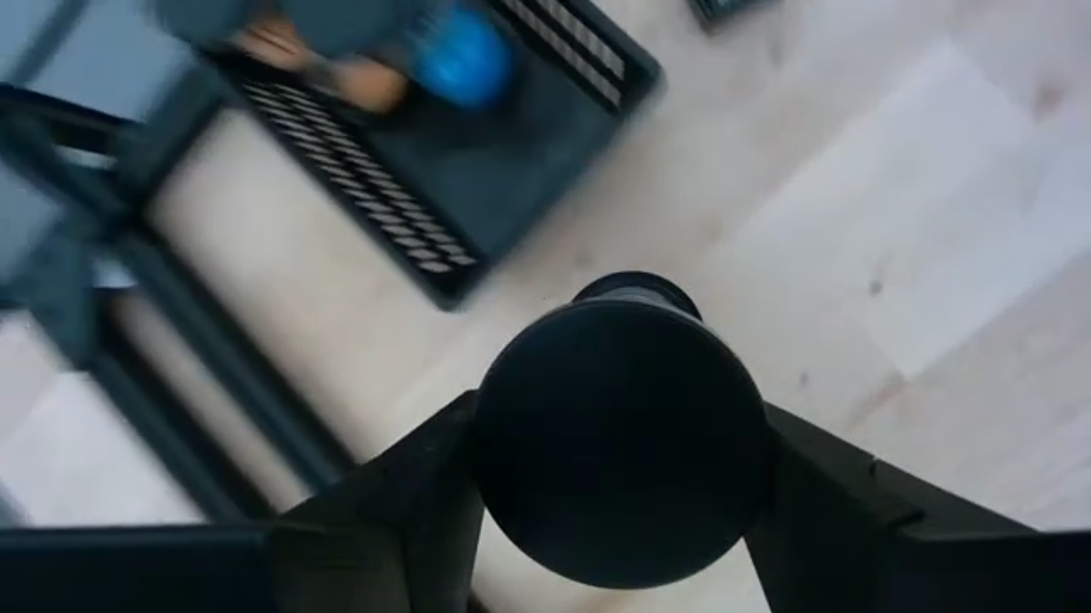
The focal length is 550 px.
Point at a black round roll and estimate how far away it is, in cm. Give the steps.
Pixel: (623, 436)
Endpoints: (539, 322), (702, 567)
Size in pixels = √((702 - 539)² + (567 - 322)²) = 294 px
True size ≈ 4.5 cm
Depth = focal length × true size / size in pixels = 550 × 4.5 / 294 = 8.4 cm
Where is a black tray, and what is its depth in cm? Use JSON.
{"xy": [445, 177], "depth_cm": 24.4}
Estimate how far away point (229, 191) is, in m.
0.267
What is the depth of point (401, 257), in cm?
19.4
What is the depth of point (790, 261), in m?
0.221
